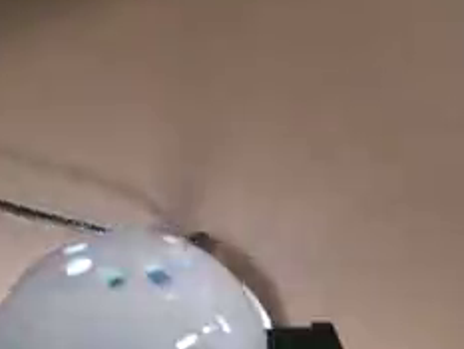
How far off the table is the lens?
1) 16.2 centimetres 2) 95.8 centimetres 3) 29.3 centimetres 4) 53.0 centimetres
4
